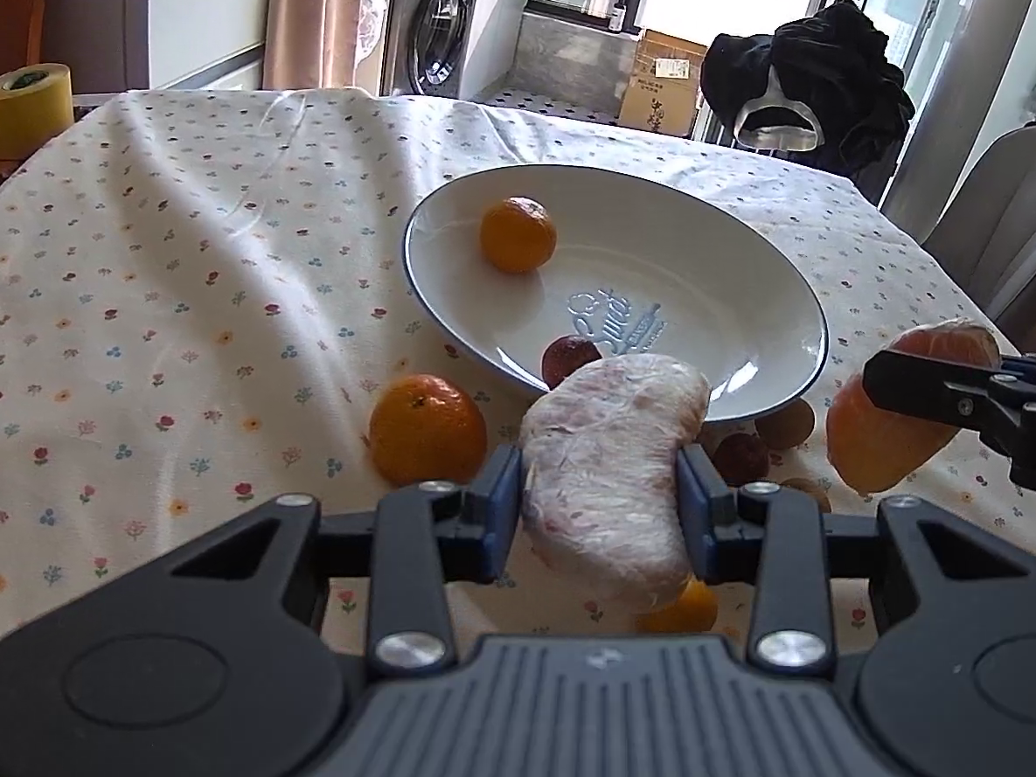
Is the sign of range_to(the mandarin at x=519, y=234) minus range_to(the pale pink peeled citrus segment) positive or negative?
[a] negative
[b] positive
[b]

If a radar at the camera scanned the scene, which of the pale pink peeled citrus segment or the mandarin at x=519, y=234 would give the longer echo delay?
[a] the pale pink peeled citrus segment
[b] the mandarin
[b]

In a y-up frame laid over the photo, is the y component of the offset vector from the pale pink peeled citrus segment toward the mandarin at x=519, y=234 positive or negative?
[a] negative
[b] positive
[b]

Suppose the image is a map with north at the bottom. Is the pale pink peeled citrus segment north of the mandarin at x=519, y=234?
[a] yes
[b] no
[a]

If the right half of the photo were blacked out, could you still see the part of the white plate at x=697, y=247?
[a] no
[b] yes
[a]

